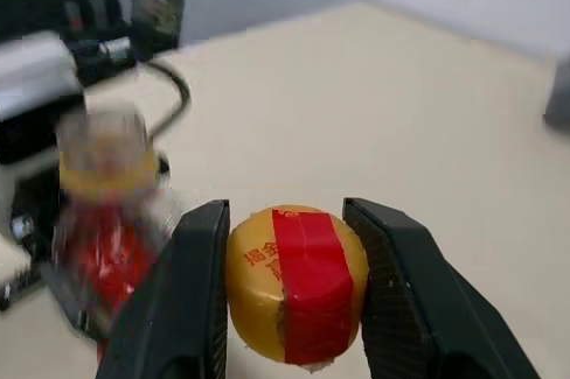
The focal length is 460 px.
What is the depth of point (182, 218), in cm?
8.5
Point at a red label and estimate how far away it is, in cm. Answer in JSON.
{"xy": [318, 280], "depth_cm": 7.6}
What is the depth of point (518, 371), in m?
0.06
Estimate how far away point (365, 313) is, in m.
0.08
